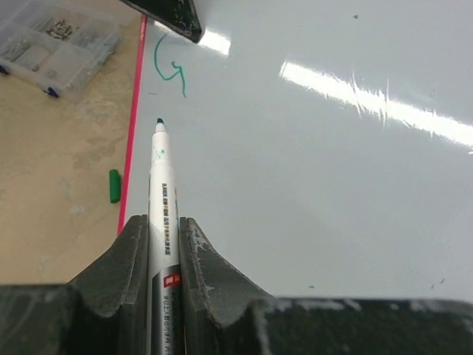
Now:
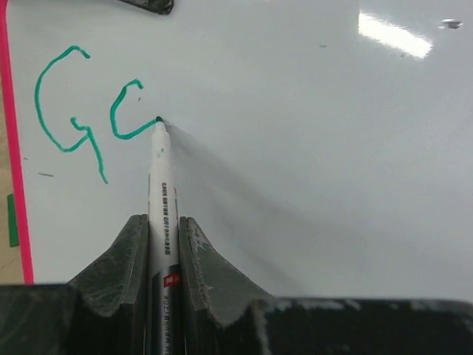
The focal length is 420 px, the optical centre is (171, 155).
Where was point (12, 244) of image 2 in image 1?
[112, 201]
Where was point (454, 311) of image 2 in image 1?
on the gripper
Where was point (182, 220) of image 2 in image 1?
on the gripper
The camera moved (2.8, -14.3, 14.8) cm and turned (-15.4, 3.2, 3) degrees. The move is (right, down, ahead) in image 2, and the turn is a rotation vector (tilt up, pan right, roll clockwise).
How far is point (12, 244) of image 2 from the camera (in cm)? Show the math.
Same point in image 1: (112, 201)
Lens distortion: small
Without the rotation = (112, 201) rotated by (15.4, -3.2, -3) degrees = (87, 91)
Disparity in y = 91 - 244 = -153 px
Pixels from centre = 91 - 155 = -64 px
Depth = (focal length * move down - pixels from centre * move ahead) / disparity = (420 * (-14.3) - (-64) * 14.8) / (-153) = (-6006 - (-947.2)) / (-153) = -5058.8 / (-153) = 33.1 cm
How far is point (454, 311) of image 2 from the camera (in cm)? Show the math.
Same point in image 1: it moves with the camera, so can't triangulate
Depth: about 3.4 cm
